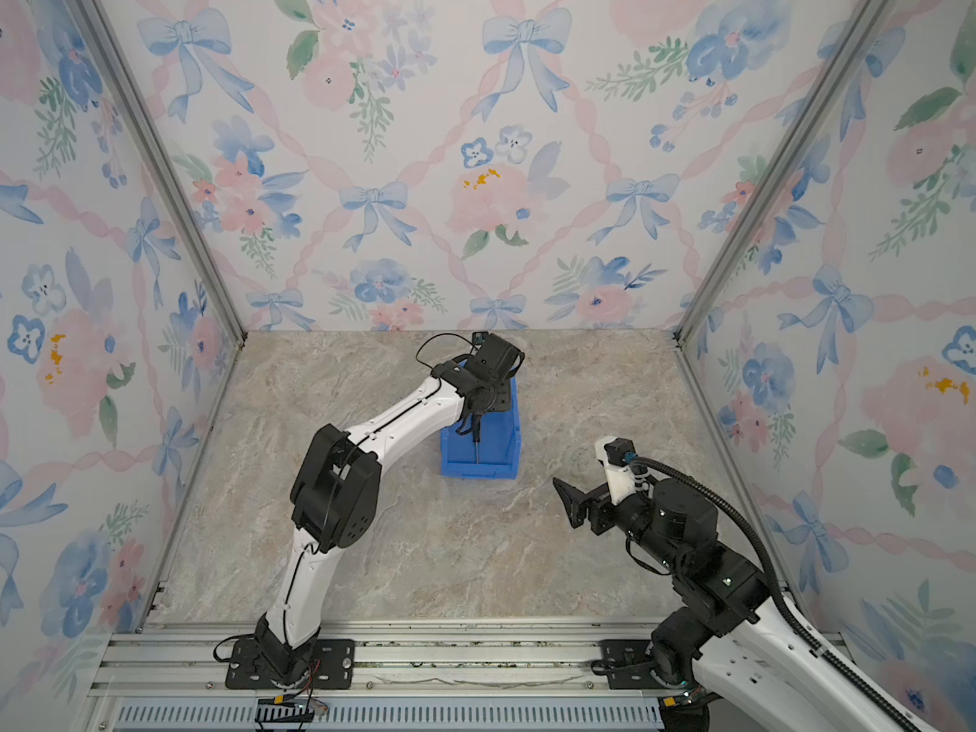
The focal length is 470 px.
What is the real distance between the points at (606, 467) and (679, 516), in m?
0.119
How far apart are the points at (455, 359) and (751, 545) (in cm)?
44.2
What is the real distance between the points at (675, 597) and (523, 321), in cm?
70.9
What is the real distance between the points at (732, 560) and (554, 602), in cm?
34.6
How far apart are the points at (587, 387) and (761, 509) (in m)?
0.434
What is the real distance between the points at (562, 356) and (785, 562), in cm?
61.8
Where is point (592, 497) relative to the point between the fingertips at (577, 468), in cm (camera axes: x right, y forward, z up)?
-0.8, -9.8, -2.4
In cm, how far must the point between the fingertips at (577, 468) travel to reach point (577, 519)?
10.4
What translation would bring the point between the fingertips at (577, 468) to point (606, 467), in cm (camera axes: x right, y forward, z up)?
0.7, -11.1, 2.1
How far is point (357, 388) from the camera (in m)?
1.118
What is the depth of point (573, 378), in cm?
113.7
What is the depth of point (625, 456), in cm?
62.7
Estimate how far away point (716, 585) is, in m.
0.540
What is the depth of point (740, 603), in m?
0.525
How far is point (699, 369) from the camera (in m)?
1.201
